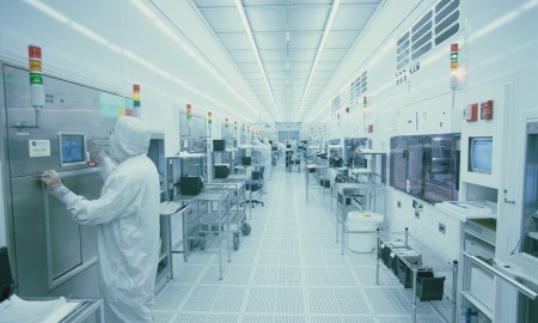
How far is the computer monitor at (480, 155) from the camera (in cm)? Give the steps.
Opposite edges: (481, 136), (480, 172)
Actual span: about 26.4 cm
Span in pixels = sqrt((481 - 480)^2 + (172 - 136)^2) = 36 px
Focal length: about 300 px
Depth = focal length * actual span / span in pixels = 300 * 26.4 / 36 = 220.0 cm
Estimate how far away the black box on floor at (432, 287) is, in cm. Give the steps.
Opposite edges: (417, 289), (444, 289)
Actual span: about 21.9 cm
Span in pixels = 444 - 417 = 27 px
Depth = focal length * actual span / span in pixels = 300 * 21.9 / 27 = 243.3 cm
